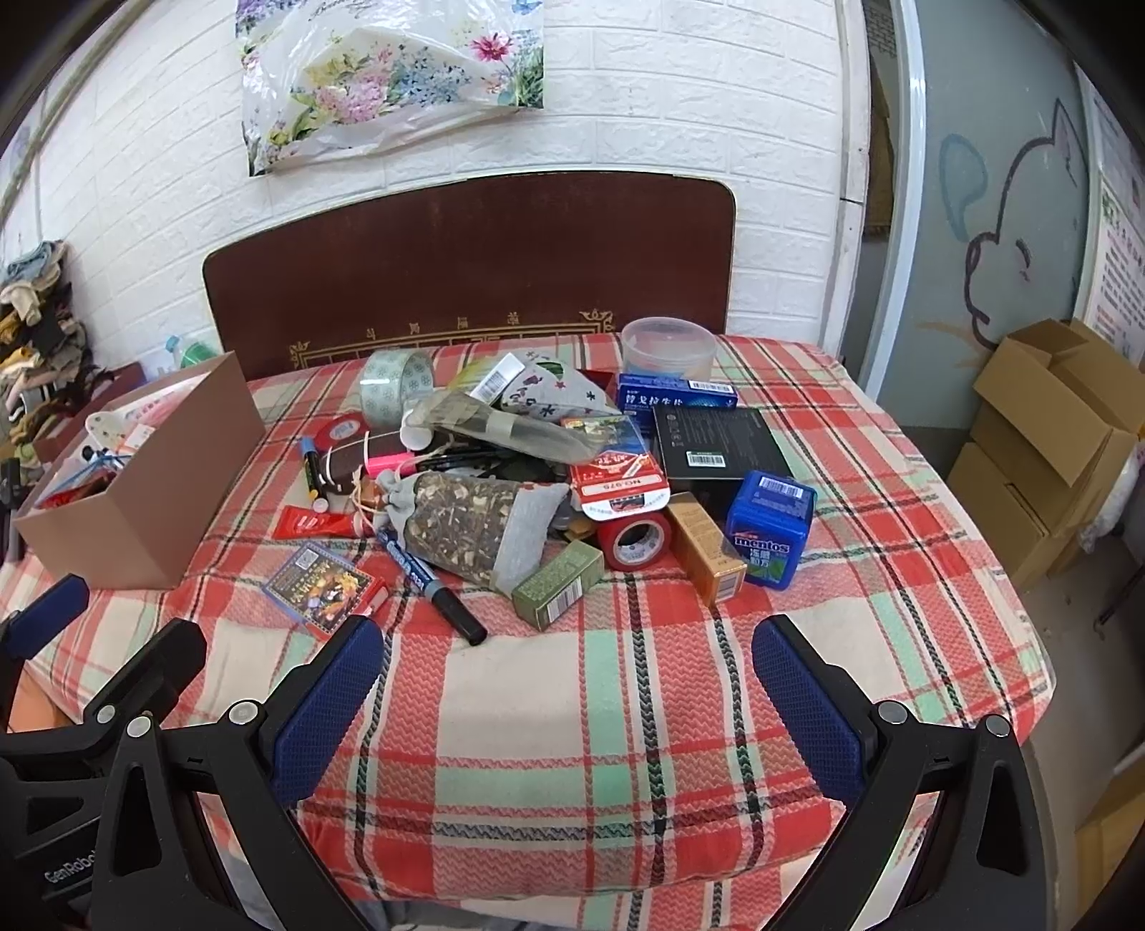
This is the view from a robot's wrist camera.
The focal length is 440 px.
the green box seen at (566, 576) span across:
2.9cm
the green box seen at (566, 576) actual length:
6.4cm
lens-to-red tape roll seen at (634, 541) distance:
29.8cm
